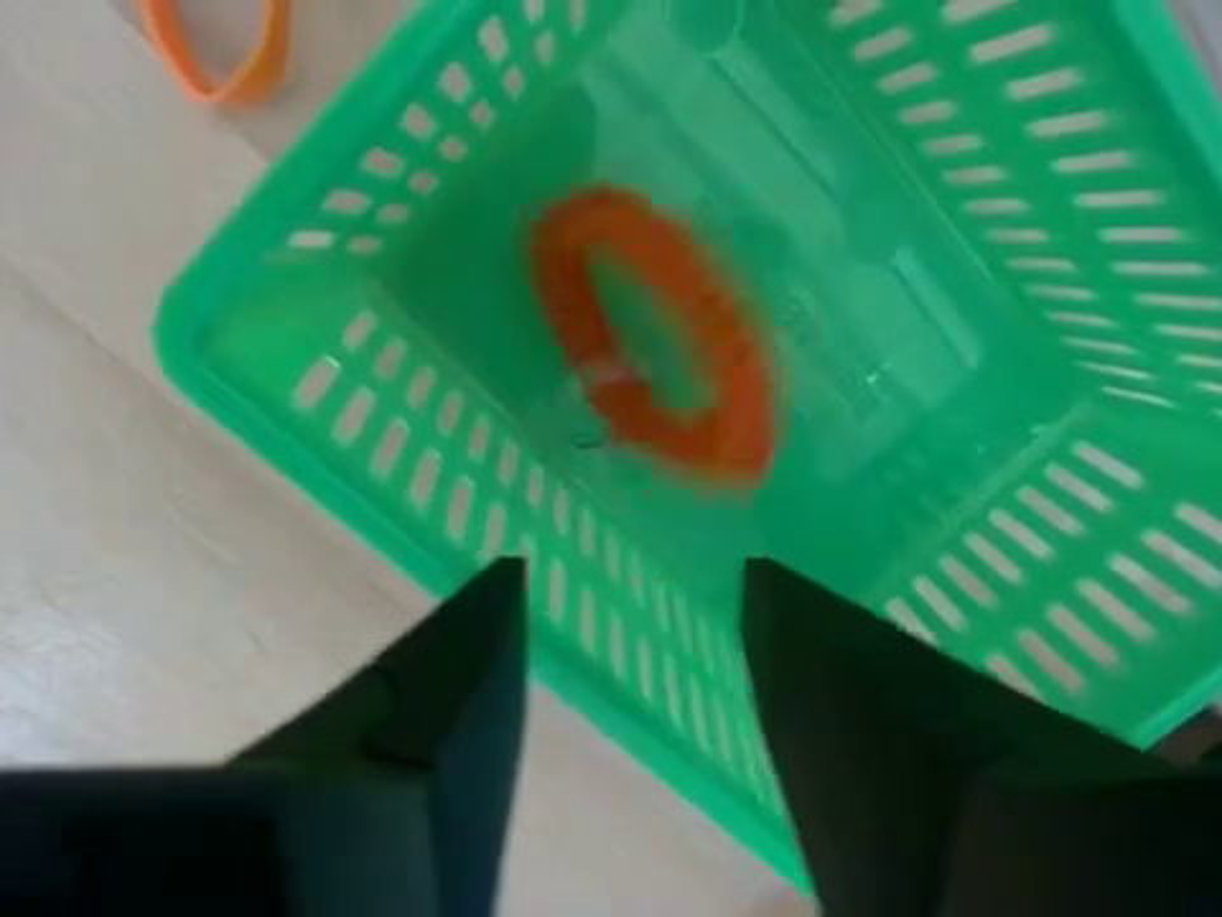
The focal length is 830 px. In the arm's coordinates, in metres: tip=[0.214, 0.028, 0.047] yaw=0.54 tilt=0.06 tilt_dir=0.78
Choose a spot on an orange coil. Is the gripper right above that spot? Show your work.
Orange coil: pixel (714, 441)
Where the gripper would land: (603, 447)
Offset right in the picture ~ 0.022 m
Offset up in the picture ~ 0.001 m
Picture right, in the arm's axes = (cos(yaw), sin(yaw)) = (cos(0.54), sin(0.54)) = (0.858, 0.514)
Picture up, in the arm's axes = (-sin(yaw), cos(yaw)) = (-0.514, 0.858)
Move = offset right * picture right + offset up * picture up = 0.022 * (0.858, 0.514) + 0.001 * (-0.514, 0.858) = (0.018, 0.012) m
Target = tip + move = (0.214, 0.028) + (0.018, 0.012) = (0.232, 0.040) m
Distance to move = sqrt(0.018**2 + 0.012**2) = 0.022 m
Lined up (within 0.02 m)? 0.022 >= 0.02, so no
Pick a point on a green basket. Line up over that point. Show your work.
Green basket: pixel (1075, 480)
Where the gripper would land: (603, 447)
Offset right in the picture ~ 0.093 m
Offset up in the picture ~ -0.006 m
Picture right, in the arm's axes = (cos(yaw), sin(yaw)) = (cos(0.54), sin(0.54)) = (0.858, 0.514)
Picture up, in the arm's axes = (-sin(yaw), cos(yaw)) = (-0.514, 0.858)
Move = offset right * picture right + offset up * picture up = 0.093 * (0.858, 0.514) + (-0.006) * (-0.514, 0.858) = (0.083, 0.043) m
Target = tip + move = (0.214, 0.028) + (0.083, 0.043) = (0.297, 0.071) m
Distance to move = sqrt(0.083**2 + 0.043**2) = 0.093 m
Lined up before moving (within 0.02 m)? 0.093 >= 0.02, so no
